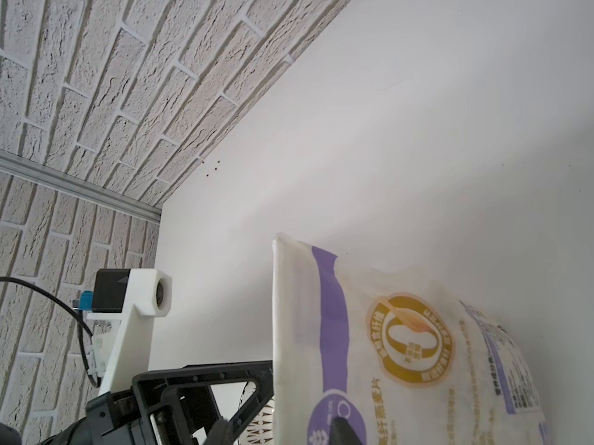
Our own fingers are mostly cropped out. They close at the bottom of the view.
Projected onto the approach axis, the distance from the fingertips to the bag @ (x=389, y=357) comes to 40 mm.
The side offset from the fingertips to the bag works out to 45 mm right.
